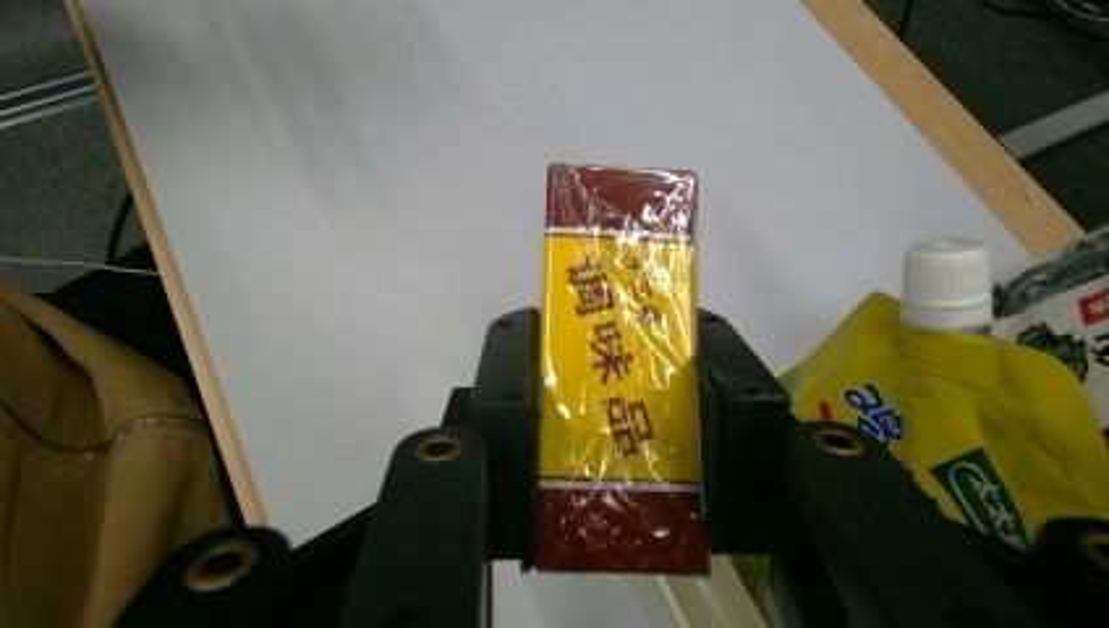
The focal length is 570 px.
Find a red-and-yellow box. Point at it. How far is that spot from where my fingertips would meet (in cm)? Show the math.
Where the fingertips would meet: at (598, 347), depth: about 11.2 cm
Red-and-yellow box: at (618, 370), depth: about 9.0 cm
Ahead = object depth - fingertip depth = 9.0 - 11.2 = -2.2 cm
Right of the fingertips: about 0.1 cm
Down from the fingertips: about 0.2 cm
Total distance = sqrt(ahead^2 + right^2 + down^2) = sqrt((-2.2)^2 + 0.1^2 + 0.2^2) = 2.2 cm
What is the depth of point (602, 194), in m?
0.096
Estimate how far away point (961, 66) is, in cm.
140.5
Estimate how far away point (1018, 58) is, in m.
1.429
